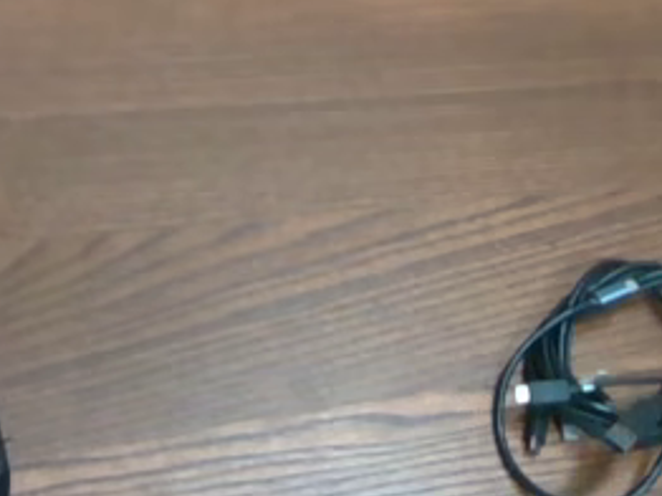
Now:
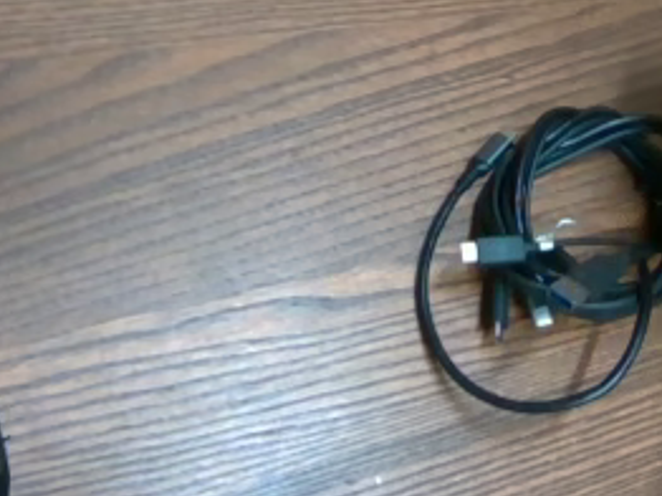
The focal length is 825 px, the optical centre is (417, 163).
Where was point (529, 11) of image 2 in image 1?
[568, 192]
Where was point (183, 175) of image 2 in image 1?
[287, 315]
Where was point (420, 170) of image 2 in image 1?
[476, 317]
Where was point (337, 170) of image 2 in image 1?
[408, 315]
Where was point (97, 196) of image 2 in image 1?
[221, 328]
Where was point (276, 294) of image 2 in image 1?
[357, 411]
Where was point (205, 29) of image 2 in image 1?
[307, 205]
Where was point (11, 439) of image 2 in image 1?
out of view
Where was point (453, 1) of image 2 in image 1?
[504, 184]
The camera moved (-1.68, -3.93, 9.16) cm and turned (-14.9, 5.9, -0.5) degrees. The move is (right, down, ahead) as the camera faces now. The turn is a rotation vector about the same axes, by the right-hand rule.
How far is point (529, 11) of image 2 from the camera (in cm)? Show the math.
Same point in image 1: (568, 192)
Lens distortion: small
Corrected for the turn = (568, 192) rotated by (14.9, -5.9, 0.5) degrees = (484, -24)
Disparity in x = 484 - 529 = -45 px
Pixels from centre = 484 - 417 = 67 px
Depth = (focal length * move right - pixels from centre * move ahead) / disparity = (825 * (-1.68) - 67 * 9.16) / (-45) = (-1386 - 613.72) / (-45) = -1999.72 / (-45) = 44.4 cm
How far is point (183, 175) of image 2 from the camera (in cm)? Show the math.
Same point in image 1: (287, 315)
Lens distortion: small
Corrected for the turn = (287, 315) rotated by (14.9, -5.9, 0.5) degrees = (200, 98)
Disparity in y = 98 - 175 = -77 px
Pixels from centre = 98 - 163 = -65 px
Depth = (focal length * move down - pixels from centre * move ahead) / disparity = (825 * (-3.93) - (-65) * 9.16) / (-77) = (-3242.25 - (-595.4)) / (-77) = -2646.85 / (-77) = 34.4 cm
